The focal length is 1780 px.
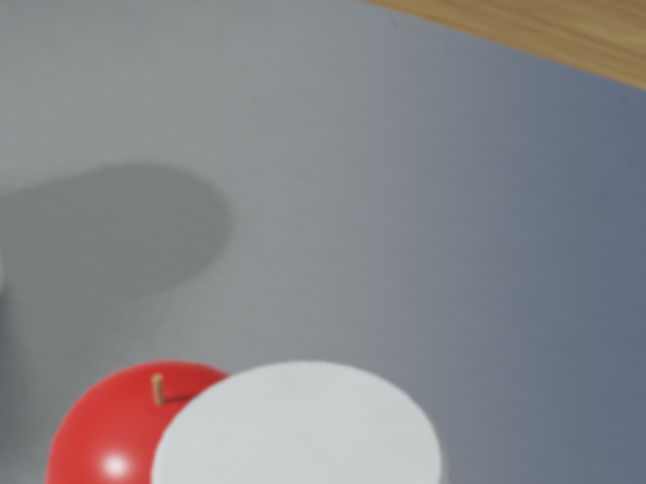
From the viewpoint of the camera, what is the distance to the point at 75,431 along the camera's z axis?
52.2 cm

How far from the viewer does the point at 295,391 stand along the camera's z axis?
1.488 feet

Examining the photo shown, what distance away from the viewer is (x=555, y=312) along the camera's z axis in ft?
2.10

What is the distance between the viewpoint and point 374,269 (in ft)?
2.16

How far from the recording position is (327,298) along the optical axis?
2.126 ft

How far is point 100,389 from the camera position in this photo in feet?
1.74

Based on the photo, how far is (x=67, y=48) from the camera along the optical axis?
771mm
